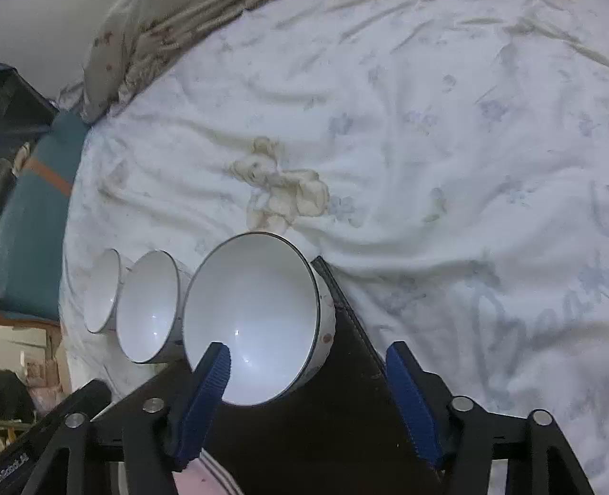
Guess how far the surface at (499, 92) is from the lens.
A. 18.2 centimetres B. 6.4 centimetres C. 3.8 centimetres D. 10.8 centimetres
A

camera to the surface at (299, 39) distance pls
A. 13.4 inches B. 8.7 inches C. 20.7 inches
A

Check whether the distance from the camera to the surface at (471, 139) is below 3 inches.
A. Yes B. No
B

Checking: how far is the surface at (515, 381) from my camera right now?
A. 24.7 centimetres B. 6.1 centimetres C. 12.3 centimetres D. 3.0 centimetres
C

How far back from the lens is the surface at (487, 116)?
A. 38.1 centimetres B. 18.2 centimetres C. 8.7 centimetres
B

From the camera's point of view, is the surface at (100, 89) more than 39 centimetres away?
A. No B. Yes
B

